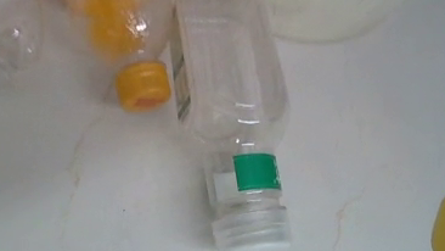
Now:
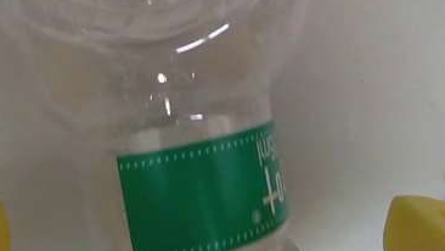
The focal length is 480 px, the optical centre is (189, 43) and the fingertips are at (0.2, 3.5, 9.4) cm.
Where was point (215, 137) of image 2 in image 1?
[262, 153]
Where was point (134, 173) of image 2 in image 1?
[239, 160]
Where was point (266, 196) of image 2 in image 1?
[276, 177]
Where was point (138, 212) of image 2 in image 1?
[240, 172]
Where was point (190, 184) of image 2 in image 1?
[256, 165]
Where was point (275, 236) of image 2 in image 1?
[279, 191]
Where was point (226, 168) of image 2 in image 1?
[265, 163]
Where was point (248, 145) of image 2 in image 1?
[270, 159]
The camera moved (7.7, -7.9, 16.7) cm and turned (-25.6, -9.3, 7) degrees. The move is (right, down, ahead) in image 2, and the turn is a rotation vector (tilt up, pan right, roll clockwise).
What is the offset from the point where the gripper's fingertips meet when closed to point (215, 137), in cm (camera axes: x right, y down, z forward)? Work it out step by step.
In image 1: (262, 153)
Lens distortion: small
With the camera's turn undone = (262, 153) rotated by (25.6, 9.3, -7) degrees = (346, -80)
Parallax in y = -80 − 137 = -217 px
Pixels from centre = -80 − 43 = -123 px
Depth = (focal length × move down − pixels from centre × move ahead) ÷ parallax = (480 × (-7.9) − (-123) × 16.7) ÷ (-217) = (-3792 − (-2054.1)) ÷ (-217) = -1737.9 ÷ (-217) = 8.0 cm
Right of the camera = (x − centre x) × depth ÷ focal length = (215 − 189) × 8.0 ÷ 480 = 0.4 cm
Down from the camera = (y − centre y) × depth ÷ focal length = (137 − 43) × 8.0 ÷ 480 = 1.6 cm
From the fingertips = (right, down, depth) − fingertips = (0.4, 1.6, 8.0) − (0.2, 3.5, 9.4) = (0.2, -1.9, -1.4) cm
Would closing now pinch that exact spot? no
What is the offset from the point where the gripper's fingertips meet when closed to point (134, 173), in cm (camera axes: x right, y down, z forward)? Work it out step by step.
In image 1: (239, 160)
Lens distortion: small
With the camera's turn undone = (239, 160) rotated by (25.6, 9.3, -7) degrees = (322, -70)
Parallax in y = -70 − 173 = -243 px
Pixels from centre = -70 − 43 = -113 px
Depth = (focal length × move down − pixels from centre × move ahead) ÷ parallax = (480 × (-7.9) − (-113) × 16.7) ÷ (-243) = (-3792 − (-1887.1)) ÷ (-243) = -1904.9 ÷ (-243) = 7.8 cm
Right of the camera = (x − centre x) × depth ÷ focal length = (134 − 189) × 7.8 ÷ 480 = -0.9 cm
Down from the camera = (y − centre y) × depth ÷ focal length = (173 − 43) × 7.8 ÷ 480 = 2.1 cm
From the fingertips = (right, down, depth) − fingertips = (-0.9, 2.1, 7.8) − (0.2, 3.5, 9.4) = (-1.1, -1.4, -1.6) cm
Would closing now pinch that exact spot? no
